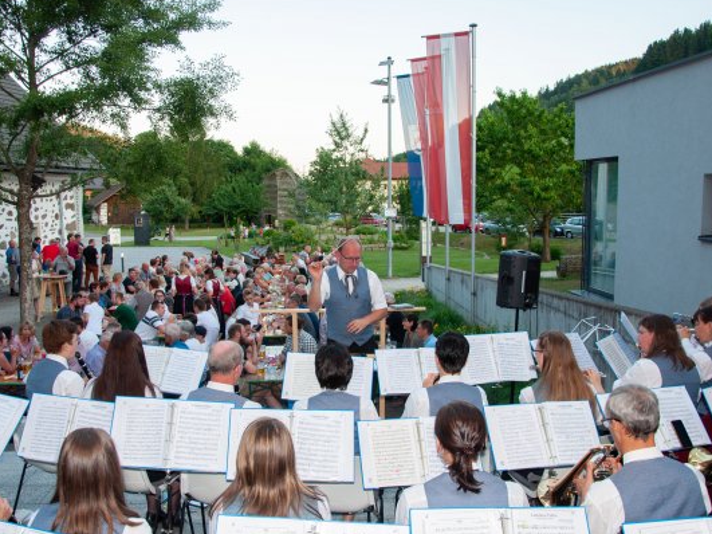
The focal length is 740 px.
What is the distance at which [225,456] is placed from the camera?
4825 millimetres

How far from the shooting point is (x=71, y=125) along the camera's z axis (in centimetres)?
1246

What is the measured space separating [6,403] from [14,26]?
8.90m

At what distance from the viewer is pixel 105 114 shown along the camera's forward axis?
40.6 feet

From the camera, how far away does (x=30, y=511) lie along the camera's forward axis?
6385mm

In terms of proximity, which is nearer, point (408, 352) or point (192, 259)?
point (408, 352)

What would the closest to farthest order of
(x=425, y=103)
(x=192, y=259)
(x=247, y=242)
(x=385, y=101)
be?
(x=425, y=103) → (x=192, y=259) → (x=385, y=101) → (x=247, y=242)

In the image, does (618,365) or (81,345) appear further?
(81,345)

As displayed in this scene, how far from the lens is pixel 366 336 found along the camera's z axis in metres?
8.53

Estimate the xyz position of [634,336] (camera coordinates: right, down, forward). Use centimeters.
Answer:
(305, 76, 819)

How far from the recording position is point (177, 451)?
4.86 meters

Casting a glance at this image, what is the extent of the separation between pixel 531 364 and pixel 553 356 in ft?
6.61

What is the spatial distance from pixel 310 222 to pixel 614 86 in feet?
97.5

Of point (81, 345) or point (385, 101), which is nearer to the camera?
point (81, 345)

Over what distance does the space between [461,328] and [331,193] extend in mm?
26879

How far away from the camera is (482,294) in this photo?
53.4 feet

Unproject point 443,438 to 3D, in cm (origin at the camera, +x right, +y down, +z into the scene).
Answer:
(42, 83, 361)

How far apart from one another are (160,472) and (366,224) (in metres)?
51.4

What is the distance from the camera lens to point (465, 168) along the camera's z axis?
588 inches

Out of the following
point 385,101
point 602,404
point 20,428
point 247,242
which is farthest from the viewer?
point 247,242

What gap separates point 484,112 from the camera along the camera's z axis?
3862 centimetres

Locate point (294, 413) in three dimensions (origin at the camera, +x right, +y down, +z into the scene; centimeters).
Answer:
(-40, 94, 474)

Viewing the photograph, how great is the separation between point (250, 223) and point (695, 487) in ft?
193
